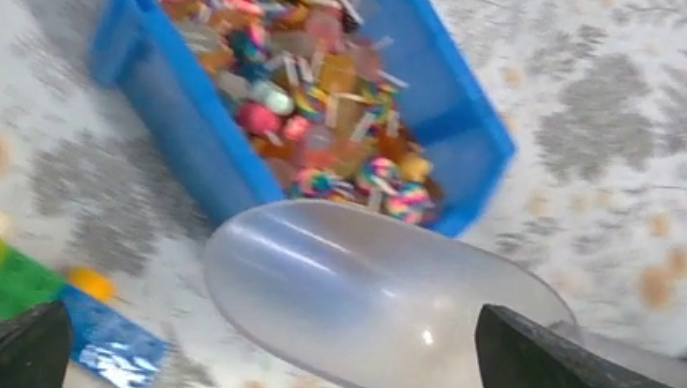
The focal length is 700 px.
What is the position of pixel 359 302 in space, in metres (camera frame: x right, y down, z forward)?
(0.004, 0.032, 0.203)

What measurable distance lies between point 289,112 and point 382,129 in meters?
0.06

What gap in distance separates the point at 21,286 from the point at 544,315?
0.791 ft

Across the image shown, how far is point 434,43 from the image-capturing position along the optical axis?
39.9 cm

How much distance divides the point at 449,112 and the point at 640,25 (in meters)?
0.34

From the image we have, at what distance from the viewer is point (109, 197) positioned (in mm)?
401

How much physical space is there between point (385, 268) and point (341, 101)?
23.1 cm

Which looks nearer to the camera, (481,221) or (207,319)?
(207,319)

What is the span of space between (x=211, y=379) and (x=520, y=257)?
0.26 meters

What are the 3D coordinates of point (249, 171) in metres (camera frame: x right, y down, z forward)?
(-0.045, -0.010, 0.326)

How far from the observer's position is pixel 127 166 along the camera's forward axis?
409 mm

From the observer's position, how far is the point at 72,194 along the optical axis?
1.280 feet

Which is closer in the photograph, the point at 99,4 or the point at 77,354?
the point at 77,354

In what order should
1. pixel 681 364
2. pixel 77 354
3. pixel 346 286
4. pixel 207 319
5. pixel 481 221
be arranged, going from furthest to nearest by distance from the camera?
pixel 481 221 → pixel 207 319 → pixel 77 354 → pixel 681 364 → pixel 346 286

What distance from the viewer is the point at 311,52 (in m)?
0.41

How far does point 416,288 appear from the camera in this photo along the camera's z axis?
0.21m

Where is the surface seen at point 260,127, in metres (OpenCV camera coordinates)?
(-0.047, -0.037, 0.390)

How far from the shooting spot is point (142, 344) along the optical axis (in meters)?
0.35

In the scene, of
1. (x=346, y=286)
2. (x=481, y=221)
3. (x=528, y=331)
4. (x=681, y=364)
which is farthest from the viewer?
(x=481, y=221)

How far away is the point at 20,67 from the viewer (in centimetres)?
38.8

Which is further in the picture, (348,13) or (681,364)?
(348,13)

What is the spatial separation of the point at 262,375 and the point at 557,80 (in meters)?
0.35

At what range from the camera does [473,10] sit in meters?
0.57
